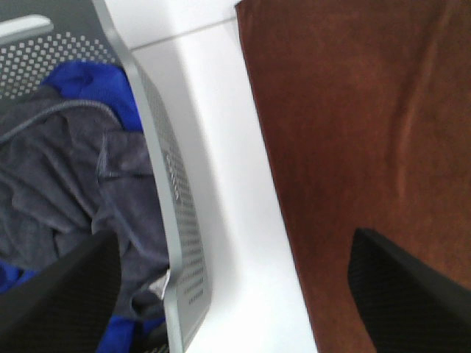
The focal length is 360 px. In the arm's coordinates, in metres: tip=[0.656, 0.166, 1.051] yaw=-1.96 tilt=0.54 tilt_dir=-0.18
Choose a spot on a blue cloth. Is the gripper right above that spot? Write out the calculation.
Blue cloth: at (101, 82)
Going straight down, the gripper lands at: (260, 231)
Error right in the picture: about -0.187 m
Error up in the picture: about 0.172 m
Picture right, in the arm's axes = (cos(yaw), sin(yaw)) = (cos(-1.96), sin(-1.96)) = (-0.379, -0.925)
Picture up, in the arm's axes = (-sin(yaw), cos(yaw)) = (0.925, -0.379)
Move = error right * picture right + error up * picture up = -0.187 * (-0.379, -0.925) + 0.172 * (0.925, -0.379) = (0.230, 0.108) m
Goal = tip + move = (0.656, 0.166) + (0.230, 0.108) = (0.886, 0.274) m
Length of the move = sqrt(0.230^2 + 0.108^2) = 0.254 m
Lined up (within 0.02 m)? 0.254 >= 0.02, so no
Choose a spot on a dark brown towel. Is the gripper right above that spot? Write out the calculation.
Dark brown towel: at (360, 81)
Going straight down, the gripper lands at: (260, 231)
Error right in the picture: about 0.126 m
Error up in the picture: about 0.190 m
Picture right, in the arm's axes = (cos(yaw), sin(yaw)) = (cos(-1.96), sin(-1.96)) = (-0.379, -0.925)
Picture up, in the arm's axes = (-sin(yaw), cos(yaw)) = (0.925, -0.379)
Move = error right * picture right + error up * picture up = 0.126 * (-0.379, -0.925) + 0.190 * (0.925, -0.379) = (0.128, -0.189) m
Goal = tip + move = (0.656, 0.166) + (0.128, -0.189) = (0.784, -0.023) m
Length of the move = sqrt(0.128^2 + (-0.189)^2) = 0.228 m
Lined up (within 0.02 m)? 0.228 >= 0.02, so no
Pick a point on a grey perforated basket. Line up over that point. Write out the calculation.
Grey perforated basket: at (62, 31)
Going straight down, the gripper lands at: (260, 231)
Error right in the picture: about -0.199 m
Error up in the picture: about 0.201 m
Picture right, in the arm's axes = (cos(yaw), sin(yaw)) = (cos(-1.96), sin(-1.96)) = (-0.379, -0.925)
Picture up, in the arm's axes = (-sin(yaw), cos(yaw)) = (0.925, -0.379)
Move = error right * picture right + error up * picture up = -0.199 * (-0.379, -0.925) + 0.201 * (0.925, -0.379) = (0.261, 0.108) m
Goal = tip + move = (0.656, 0.166) + (0.261, 0.108) = (0.917, 0.274) m
Length of the move = sqrt(0.261^2 + 0.108^2) = 0.282 m
Lined up before the move (within 0.02 m)? 0.282 >= 0.02, so no
